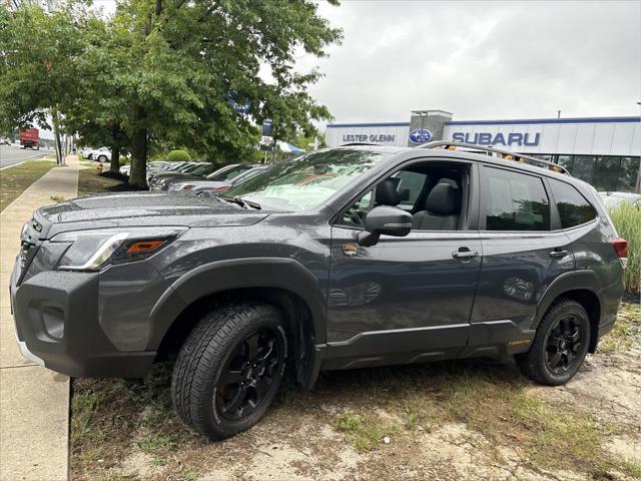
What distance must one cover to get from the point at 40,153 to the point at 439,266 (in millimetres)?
66848

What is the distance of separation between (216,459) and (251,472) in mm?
206

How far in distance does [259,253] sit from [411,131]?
25.8 metres

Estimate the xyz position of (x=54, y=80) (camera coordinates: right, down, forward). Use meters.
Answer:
(-7.91, -4.75, 15.27)

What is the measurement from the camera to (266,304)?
2877mm

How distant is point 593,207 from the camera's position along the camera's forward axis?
433cm

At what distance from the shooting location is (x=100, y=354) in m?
2.43

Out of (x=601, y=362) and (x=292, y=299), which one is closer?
(x=292, y=299)

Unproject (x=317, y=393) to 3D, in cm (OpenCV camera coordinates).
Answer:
(-2, 106, 356)

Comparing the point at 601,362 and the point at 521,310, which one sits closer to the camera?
the point at 521,310

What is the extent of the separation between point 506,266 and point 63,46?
1547 cm

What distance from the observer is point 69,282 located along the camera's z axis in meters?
2.37

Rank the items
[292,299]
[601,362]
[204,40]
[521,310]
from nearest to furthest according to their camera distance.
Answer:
[292,299], [521,310], [601,362], [204,40]

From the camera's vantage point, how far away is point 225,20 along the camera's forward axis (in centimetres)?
1590

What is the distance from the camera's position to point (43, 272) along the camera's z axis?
246 centimetres

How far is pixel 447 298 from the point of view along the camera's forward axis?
3324 mm

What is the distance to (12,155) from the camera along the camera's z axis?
43312 millimetres

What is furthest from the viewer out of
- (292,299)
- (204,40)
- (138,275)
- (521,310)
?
(204,40)

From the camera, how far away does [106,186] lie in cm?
1917

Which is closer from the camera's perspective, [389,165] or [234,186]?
[389,165]

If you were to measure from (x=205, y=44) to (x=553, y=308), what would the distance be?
1461 centimetres

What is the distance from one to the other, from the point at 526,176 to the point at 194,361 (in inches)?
111

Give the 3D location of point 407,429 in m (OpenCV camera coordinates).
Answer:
(0.54, 1.18, 3.20)
